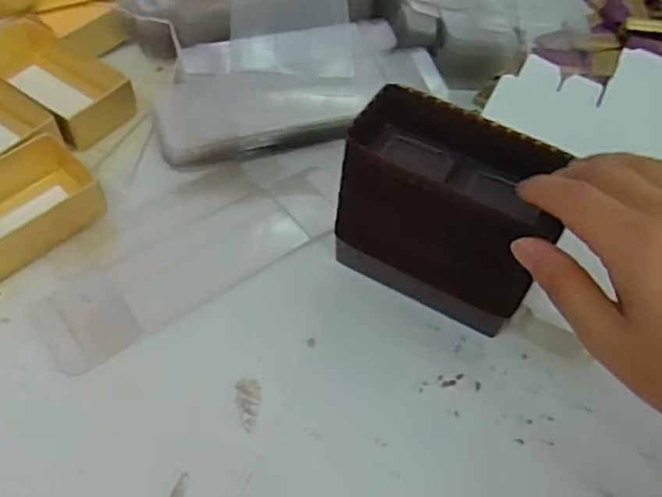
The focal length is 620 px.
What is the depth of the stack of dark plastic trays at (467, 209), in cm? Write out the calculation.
Opposite edges: (348, 132), (560, 237)
Physical size ≈ 13.3 cm
Size in the image = sqrt((560 - 348)^2 + (237 - 132)^2) = 237 px
Depth = focal length * physical size / size in the image = 620 * 13.3 / 237 = 34.8 cm
